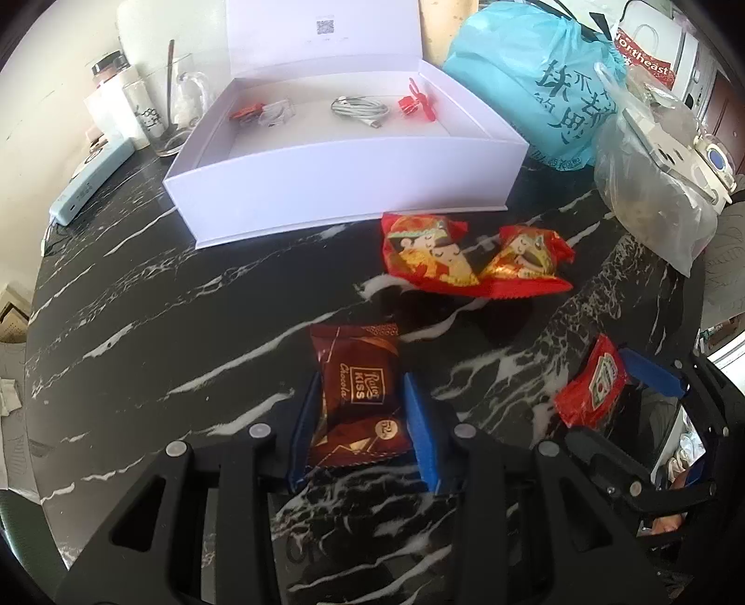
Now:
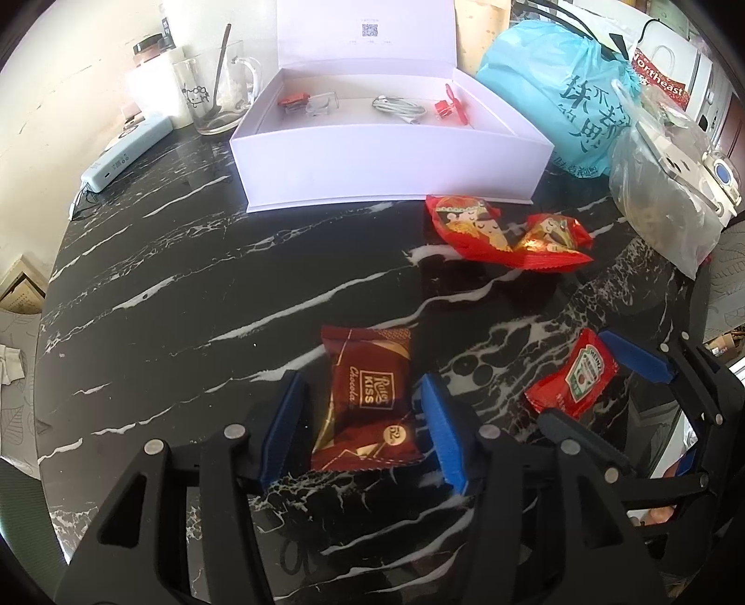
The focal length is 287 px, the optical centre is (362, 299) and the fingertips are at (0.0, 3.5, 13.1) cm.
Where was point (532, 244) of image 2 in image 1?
[500, 270]
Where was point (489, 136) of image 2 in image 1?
[456, 142]
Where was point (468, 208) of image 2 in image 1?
[426, 231]
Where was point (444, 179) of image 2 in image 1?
[406, 191]
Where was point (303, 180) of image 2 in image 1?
[248, 211]
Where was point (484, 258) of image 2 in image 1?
[443, 291]
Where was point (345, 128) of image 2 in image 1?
[294, 151]
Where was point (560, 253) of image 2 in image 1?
[534, 280]
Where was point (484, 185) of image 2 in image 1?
[452, 194]
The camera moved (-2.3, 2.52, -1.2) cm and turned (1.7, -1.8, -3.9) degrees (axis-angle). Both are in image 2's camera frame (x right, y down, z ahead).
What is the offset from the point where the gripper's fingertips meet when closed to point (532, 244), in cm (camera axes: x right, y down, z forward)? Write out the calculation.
Same point in image 1: (500, 270)
Lens distortion: too large to triangulate
Estimated depth ≈ 13.9 cm
Right of the camera ≈ 9.5 cm
Down from the camera ≈ -3.1 cm
Offset = (right, down, depth) − fingertips = (9.5, -3.1, 13.9) − (0.0, 3.5, 13.1) = (9.5, -6.6, 0.8) cm
Would the fingertips close on that exact spot? no
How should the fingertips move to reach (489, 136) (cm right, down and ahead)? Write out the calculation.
Same point in image 1: (456, 142)
Lens distortion: too large to triangulate
Estimated depth ≈ 14.9 cm
Right of the camera ≈ 8.1 cm
Down from the camera ≈ -10.4 cm
Offset = (right, down, depth) − fingertips = (8.1, -10.4, 14.9) − (0.0, 3.5, 13.1) = (8.1, -13.9, 1.8) cm
Would the fingertips close on that exact spot? no
